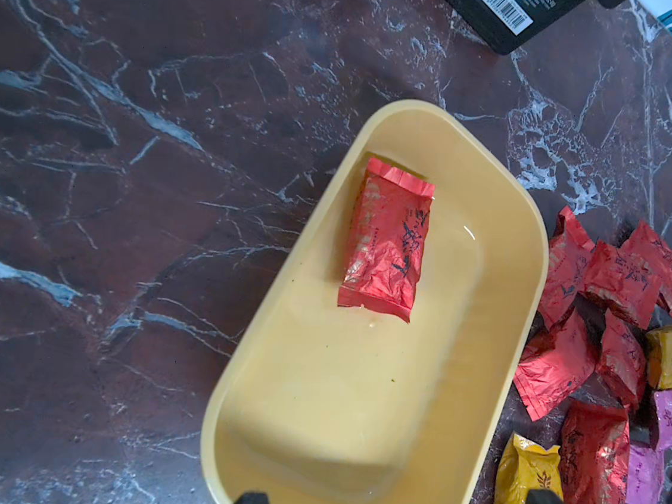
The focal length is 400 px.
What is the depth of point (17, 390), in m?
0.198
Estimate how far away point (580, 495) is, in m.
0.348
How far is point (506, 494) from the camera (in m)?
0.320
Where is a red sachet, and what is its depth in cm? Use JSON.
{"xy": [394, 201], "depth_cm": 27.2}
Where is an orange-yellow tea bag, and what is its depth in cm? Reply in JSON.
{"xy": [529, 464], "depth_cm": 32.8}
